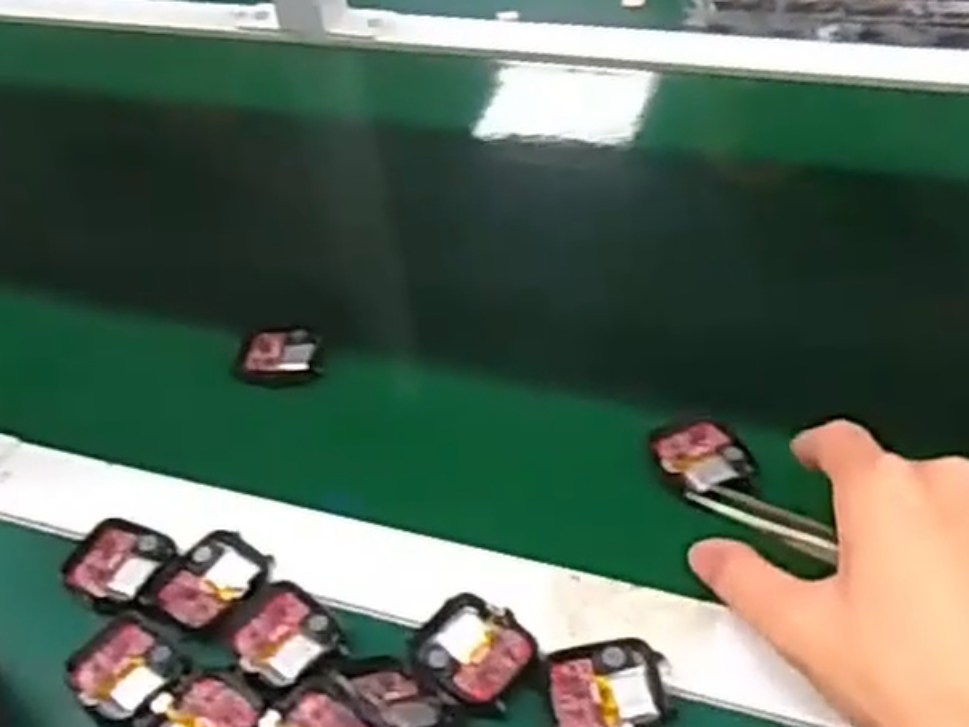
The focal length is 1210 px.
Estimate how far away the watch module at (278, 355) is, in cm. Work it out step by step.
Endpoints: (236, 361), (320, 358)
Physical span ≈ 4.3 cm
Apparent span = sqrt((320 - 236)^2 + (361 - 358)^2) = 84 px
Depth = focal length * physical span / apparent span = 1210 * 4.3 / 84 = 61.9 cm
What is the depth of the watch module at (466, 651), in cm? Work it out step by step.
Endpoints: (435, 613), (511, 689)
Physical span ≈ 4.1 cm
Apparent span = sqrt((511 - 435)^2 + (689 - 613)^2) = 107 px
Depth = focal length * physical span / apparent span = 1210 * 4.1 / 107 = 46.4 cm
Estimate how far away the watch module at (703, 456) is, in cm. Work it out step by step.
Endpoints: (651, 456), (753, 456)
Physical span ≈ 4.4 cm
Apparent span = 753 - 651 = 102 px
Depth = focal length * physical span / apparent span = 1210 * 4.4 / 102 = 52.2 cm
